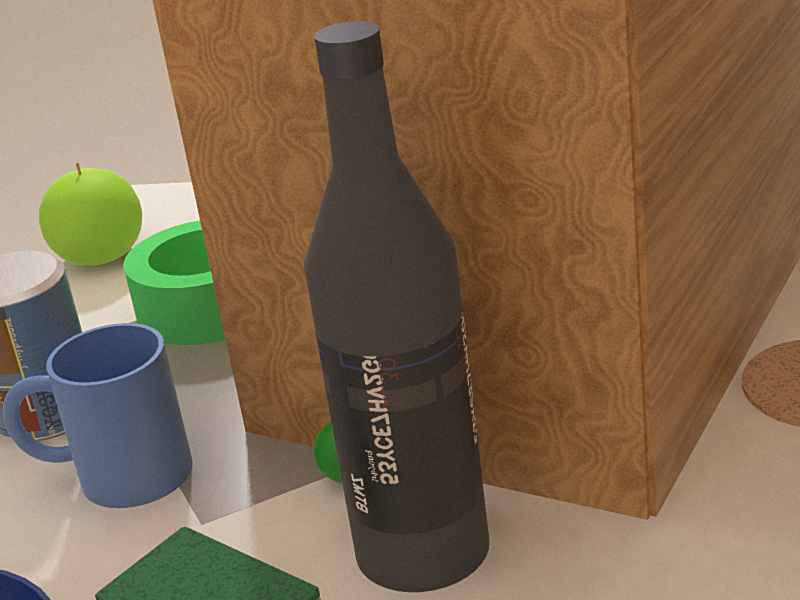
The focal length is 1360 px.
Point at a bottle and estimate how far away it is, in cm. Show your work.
Location: (391, 340)
Endpoints: (312, 315), (460, 298)
Span in the image = √((460 - 312)² + (315 - 298)²) = 149 px
Physical span ≈ 7.4 cm
Depth = focal length · physical span / span in the image = 1360 · 7.4 / 149 = 67.5 cm
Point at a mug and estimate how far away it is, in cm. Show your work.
Location: (111, 416)
Endpoints: (73, 336), (114, 507)
Span in the image = √((114 - 73)² + (507 - 336)²) = 176 px
Physical span ≈ 10.8 cm
Depth = focal length · physical span / span in the image = 1360 · 10.8 / 176 = 83.5 cm
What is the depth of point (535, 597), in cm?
71.8
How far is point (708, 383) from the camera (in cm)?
82.3
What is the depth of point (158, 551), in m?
0.74
